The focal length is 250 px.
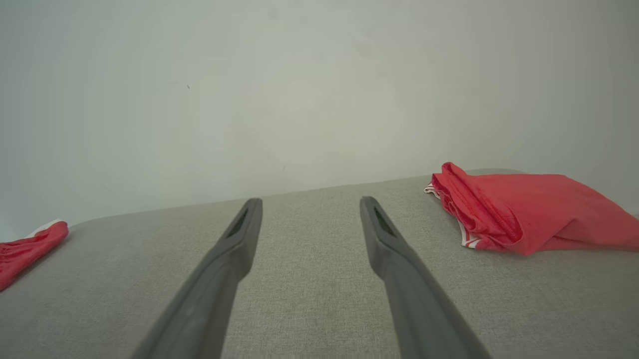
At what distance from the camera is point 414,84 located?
0.553m

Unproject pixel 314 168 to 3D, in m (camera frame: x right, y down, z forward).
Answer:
(-0.013, -0.028, 0.655)

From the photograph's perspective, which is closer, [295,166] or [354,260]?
[354,260]

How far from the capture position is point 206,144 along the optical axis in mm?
654

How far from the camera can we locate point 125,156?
2.262 ft

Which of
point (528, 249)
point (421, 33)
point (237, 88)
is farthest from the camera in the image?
point (237, 88)

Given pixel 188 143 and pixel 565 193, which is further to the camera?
pixel 188 143

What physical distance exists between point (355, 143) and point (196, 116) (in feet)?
1.361

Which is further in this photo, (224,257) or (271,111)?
(271,111)

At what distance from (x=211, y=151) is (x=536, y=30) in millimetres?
806

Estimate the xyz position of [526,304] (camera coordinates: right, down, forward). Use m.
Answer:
(0.182, 0.110, 0.206)

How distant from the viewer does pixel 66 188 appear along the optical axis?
29.75 inches

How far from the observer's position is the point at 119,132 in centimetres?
66.3

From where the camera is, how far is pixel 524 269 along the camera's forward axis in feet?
0.778

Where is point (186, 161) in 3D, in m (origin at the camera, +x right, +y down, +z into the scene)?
(-0.371, -0.047, 0.679)

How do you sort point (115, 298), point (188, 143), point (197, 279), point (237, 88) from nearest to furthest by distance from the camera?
point (197, 279) → point (115, 298) → point (237, 88) → point (188, 143)

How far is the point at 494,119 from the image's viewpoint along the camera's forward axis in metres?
0.567

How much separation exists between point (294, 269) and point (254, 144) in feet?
1.414

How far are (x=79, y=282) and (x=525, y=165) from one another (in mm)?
922

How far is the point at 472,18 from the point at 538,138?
0.329 m

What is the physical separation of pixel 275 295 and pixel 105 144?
0.747m

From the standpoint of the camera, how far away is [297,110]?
59.8cm

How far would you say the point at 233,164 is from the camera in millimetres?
670
